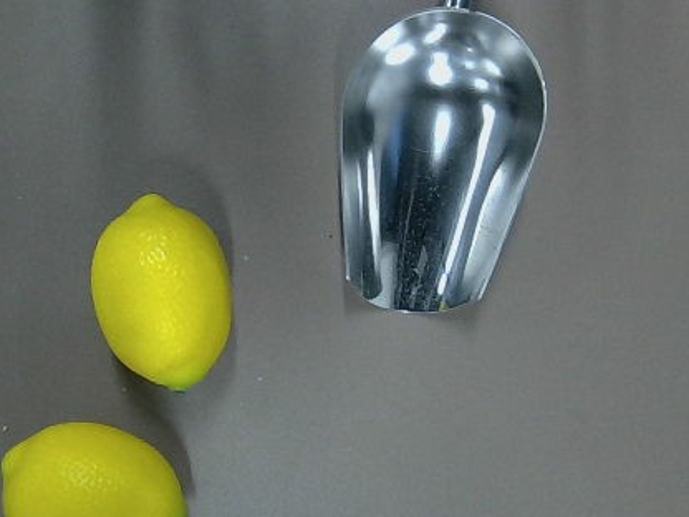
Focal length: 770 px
Q1. How far away from the viewer does point (567, 37) sit (cm)?
A1. 41.5 centimetres

Q2. Tell me the distance from the viewpoint to point (539, 45). (in cm)
A2. 41.4 centimetres

Q3. how far is point (70, 386) from point (320, 202) in real life
(in cm)
A3. 16.2 centimetres

